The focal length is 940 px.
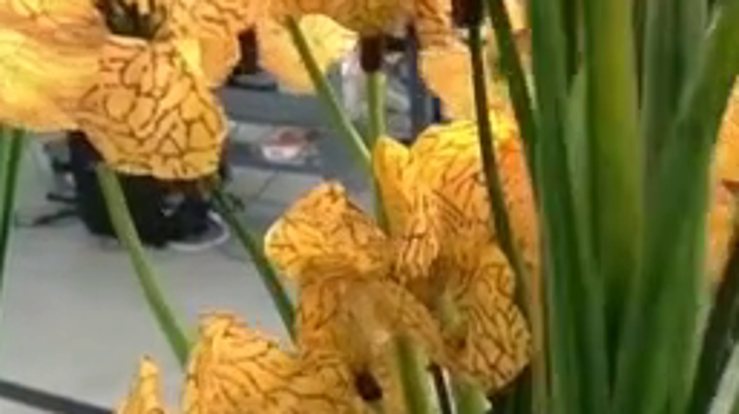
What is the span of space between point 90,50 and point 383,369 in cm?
5.2

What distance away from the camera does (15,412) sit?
265.9 cm

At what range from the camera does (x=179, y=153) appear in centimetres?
12.0

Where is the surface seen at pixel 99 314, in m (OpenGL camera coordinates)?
(-0.888, -0.370, -3.317)

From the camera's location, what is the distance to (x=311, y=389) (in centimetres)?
11.6

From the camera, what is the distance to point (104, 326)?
3225 mm

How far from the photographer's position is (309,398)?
0.379 ft

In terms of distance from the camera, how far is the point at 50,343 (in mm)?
3125

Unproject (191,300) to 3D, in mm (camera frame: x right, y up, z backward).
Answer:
(-605, -332, -3400)

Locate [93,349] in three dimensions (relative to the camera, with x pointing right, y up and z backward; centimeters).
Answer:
(-83.7, -44.7, -304.5)

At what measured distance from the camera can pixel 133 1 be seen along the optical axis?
0.409 feet

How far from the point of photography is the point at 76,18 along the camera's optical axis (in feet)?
0.410

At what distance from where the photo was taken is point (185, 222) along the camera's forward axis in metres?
4.037
